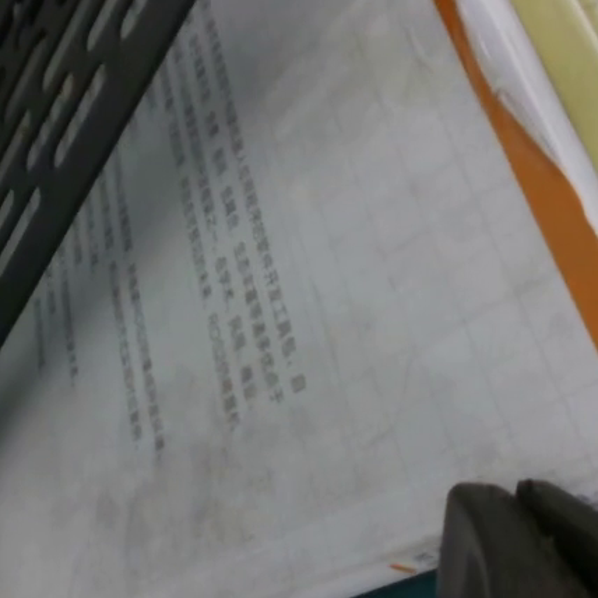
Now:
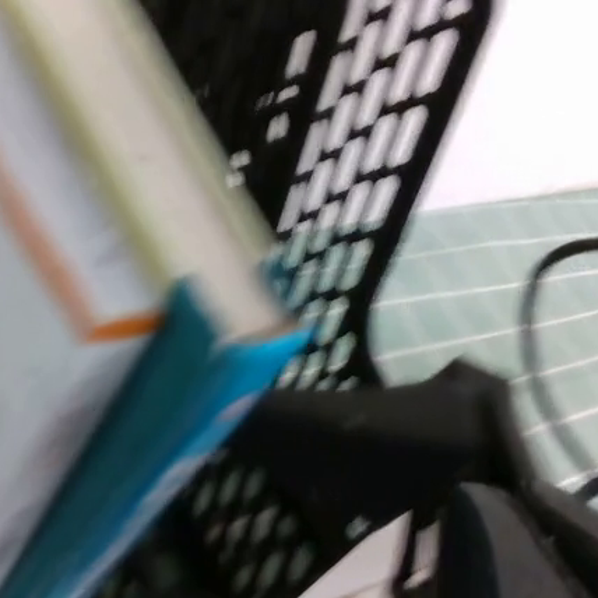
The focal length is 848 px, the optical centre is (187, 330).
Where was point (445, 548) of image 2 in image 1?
on the gripper
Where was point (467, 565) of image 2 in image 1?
on the gripper
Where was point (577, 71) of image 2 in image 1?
out of view
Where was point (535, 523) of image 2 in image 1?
on the gripper
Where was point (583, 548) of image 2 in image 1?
on the gripper
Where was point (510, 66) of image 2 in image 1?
out of view
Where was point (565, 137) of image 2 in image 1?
out of view
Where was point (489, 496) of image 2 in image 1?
on the gripper
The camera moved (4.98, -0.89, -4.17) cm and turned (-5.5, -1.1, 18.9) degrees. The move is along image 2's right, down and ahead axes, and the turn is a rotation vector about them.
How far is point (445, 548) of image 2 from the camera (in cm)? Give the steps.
Match in image 1: it moves with the camera, so can't triangulate
Depth by eye ≈ 11.8 cm
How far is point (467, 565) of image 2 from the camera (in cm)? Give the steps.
Match in image 1: it moves with the camera, so can't triangulate
Depth by eye ≈ 10.5 cm
